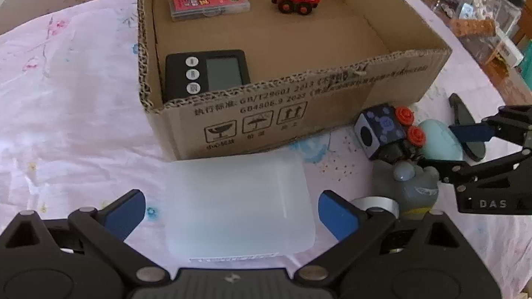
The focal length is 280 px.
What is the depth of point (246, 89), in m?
0.145
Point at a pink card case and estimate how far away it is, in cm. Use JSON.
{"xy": [207, 1], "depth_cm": 28.5}
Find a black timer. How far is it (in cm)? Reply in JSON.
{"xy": [207, 73], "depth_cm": 22.2}
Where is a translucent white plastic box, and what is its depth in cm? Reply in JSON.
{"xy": [239, 205], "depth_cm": 14.9}
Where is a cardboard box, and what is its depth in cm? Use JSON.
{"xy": [309, 108], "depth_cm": 17.9}
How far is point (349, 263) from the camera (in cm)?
6.2
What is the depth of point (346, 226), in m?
0.103
